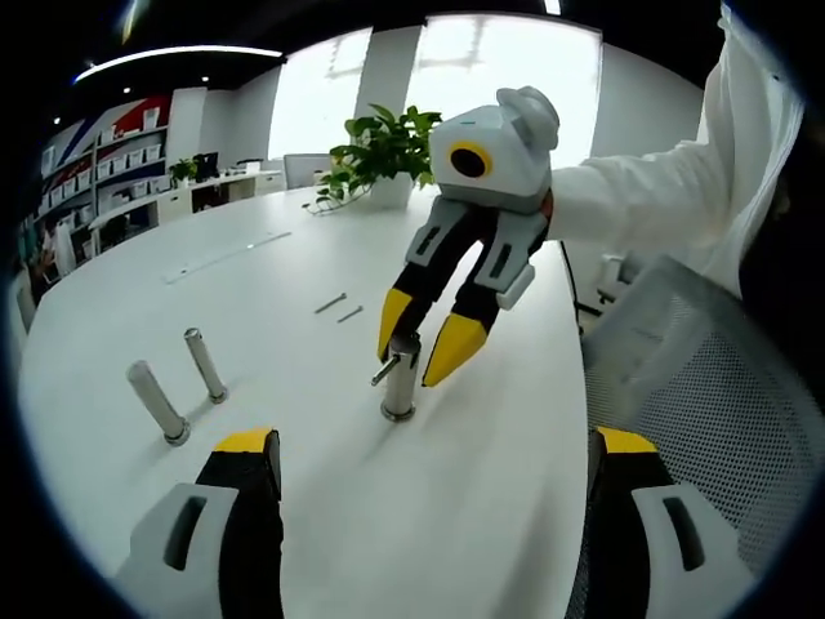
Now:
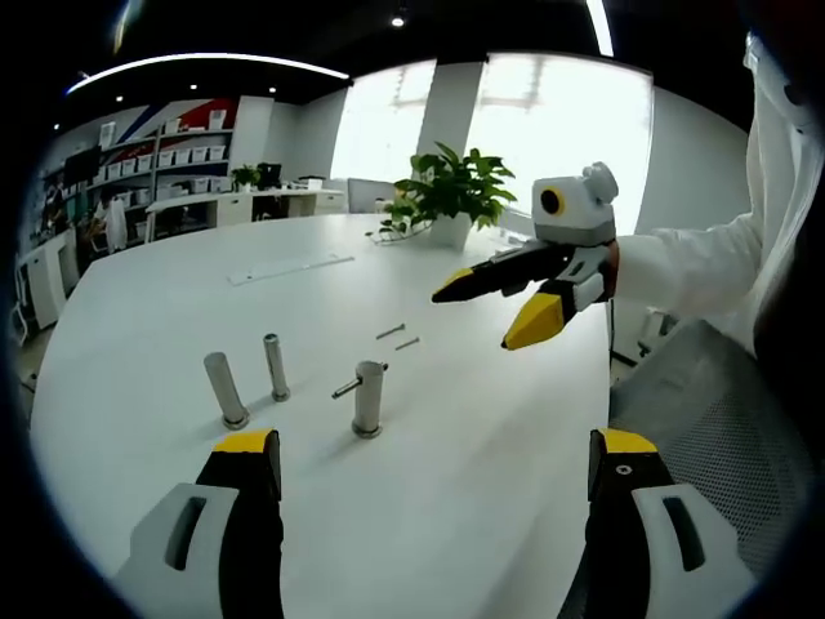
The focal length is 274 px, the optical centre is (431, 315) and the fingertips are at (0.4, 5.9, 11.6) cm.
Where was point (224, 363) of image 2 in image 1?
[147, 373]
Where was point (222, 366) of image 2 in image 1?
[147, 378]
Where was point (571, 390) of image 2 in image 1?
[539, 347]
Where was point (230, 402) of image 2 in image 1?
[165, 417]
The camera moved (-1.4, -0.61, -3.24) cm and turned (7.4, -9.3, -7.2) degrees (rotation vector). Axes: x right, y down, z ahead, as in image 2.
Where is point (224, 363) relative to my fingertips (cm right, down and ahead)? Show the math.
In image 1: (147, 373)
Lens distortion: too large to triangulate
Depth by eye ≈ 15.2 cm
Right of the camera ≈ -14.8 cm
Down from the camera ≈ 3.5 cm
Offset = (right, down, depth) − fingertips = (-14.8, 3.5, 15.2) − (0.4, 5.9, 11.6) = (-15.2, -2.4, 3.6) cm
Between the fingers? no
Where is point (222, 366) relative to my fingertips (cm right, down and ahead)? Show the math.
In image 1: (147, 378)
Lens distortion: too large to triangulate
Depth by eye ≈ 15.0 cm
Right of the camera ≈ -14.8 cm
Down from the camera ≈ 3.7 cm
Offset = (right, down, depth) − fingertips = (-14.8, 3.7, 15.0) − (0.4, 5.9, 11.6) = (-15.2, -2.2, 3.4) cm
Between the fingers? no
